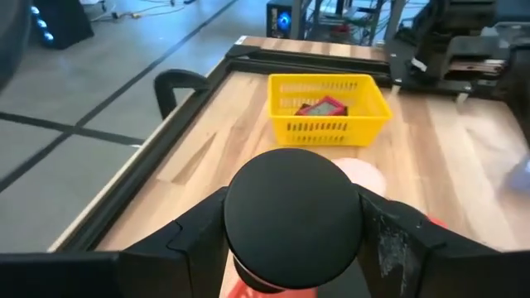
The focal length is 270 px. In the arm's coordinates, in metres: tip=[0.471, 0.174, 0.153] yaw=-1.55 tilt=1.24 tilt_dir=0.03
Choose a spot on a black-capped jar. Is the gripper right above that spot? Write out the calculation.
Black-capped jar: at (295, 217)
Going straight down, the gripper lands at: (291, 198)
Gap right in the picture ~ 0.000 m
Gap up in the picture ~ -0.020 m
Picture right, in the arm's axes = (cos(yaw), sin(yaw)) = (cos(-1.55), sin(-1.55)) = (0.021, -1.000)
Picture up, in the arm's axes = (-sin(yaw), cos(yaw)) = (1.000, 0.021)
Move = gap right * picture right + gap up * picture up = 0.000 * (0.021, -1.000) + (-0.020) * (1.000, 0.021) = (-0.020, 0.000) m
New position = tip + move = (0.471, 0.174) + (-0.020, 0.000) = (0.451, 0.174) m
Length of the move = sqrt((-0.020)**2 + 0.000**2) = 0.02000 m
Lined up (within 0.02 m)? 0.02000 >= 0.02, so no
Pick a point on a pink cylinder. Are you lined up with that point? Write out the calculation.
Pink cylinder: at (359, 175)
Going straight down, the gripper lands at: (291, 198)
Gap right in the picture ~ 0.055 m
Gap up in the picture ~ 0.066 m
Picture right, in the arm's axes = (cos(yaw), sin(yaw)) = (cos(-1.55), sin(-1.55)) = (0.021, -1.000)
Picture up, in the arm's axes = (-sin(yaw), cos(yaw)) = (1.000, 0.021)
Move = gap right * picture right + gap up * picture up = 0.055 * (0.021, -1.000) + 0.066 * (1.000, 0.021) = (0.067, -0.054) m
New position = tip + move = (0.471, 0.174) + (0.067, -0.054) = (0.538, 0.120) m
Length of the move = sqrt(0.067**2 + (-0.054)**2) = 0.086 m
Lined up (within 0.02 m)? 0.086 >= 0.02, so no
